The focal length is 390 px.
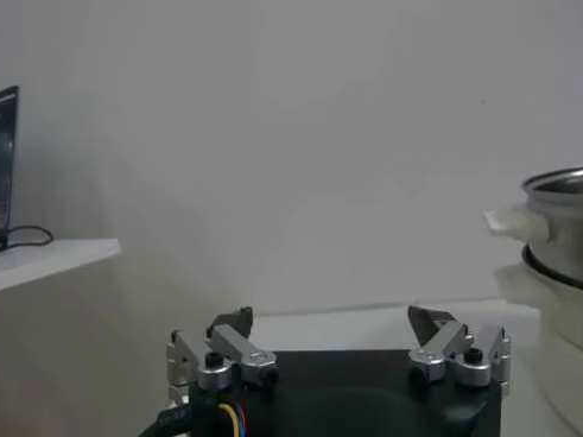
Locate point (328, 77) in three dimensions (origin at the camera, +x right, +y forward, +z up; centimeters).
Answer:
(6.1, 64.1, 22.9)

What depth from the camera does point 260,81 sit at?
0.668 meters

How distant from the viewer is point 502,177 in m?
0.604

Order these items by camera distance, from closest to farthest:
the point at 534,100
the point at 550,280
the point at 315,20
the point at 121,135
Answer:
1. the point at 550,280
2. the point at 534,100
3. the point at 315,20
4. the point at 121,135

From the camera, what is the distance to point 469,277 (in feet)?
2.110

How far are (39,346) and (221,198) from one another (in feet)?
1.830

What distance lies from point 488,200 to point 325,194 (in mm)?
264

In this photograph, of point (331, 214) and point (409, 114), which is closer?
point (409, 114)

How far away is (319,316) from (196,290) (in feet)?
0.814

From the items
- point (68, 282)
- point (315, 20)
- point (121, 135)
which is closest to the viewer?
point (315, 20)

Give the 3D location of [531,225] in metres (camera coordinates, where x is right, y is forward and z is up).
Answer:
(0.199, 0.314, -0.005)

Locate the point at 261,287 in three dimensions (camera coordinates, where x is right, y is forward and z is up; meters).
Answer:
(-0.054, 0.733, -0.130)

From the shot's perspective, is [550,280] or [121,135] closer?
[550,280]

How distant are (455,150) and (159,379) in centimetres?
72.7

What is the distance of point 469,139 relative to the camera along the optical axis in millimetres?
606

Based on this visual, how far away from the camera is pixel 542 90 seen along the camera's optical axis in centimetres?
56.9

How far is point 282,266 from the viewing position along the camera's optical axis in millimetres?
716

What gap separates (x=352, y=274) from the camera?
27.14 inches

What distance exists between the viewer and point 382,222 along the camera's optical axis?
661 millimetres

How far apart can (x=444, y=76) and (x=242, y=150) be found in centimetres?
35.1

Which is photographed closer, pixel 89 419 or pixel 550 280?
pixel 550 280

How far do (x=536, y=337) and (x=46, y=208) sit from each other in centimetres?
89.1

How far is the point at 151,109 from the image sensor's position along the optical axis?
0.723 m
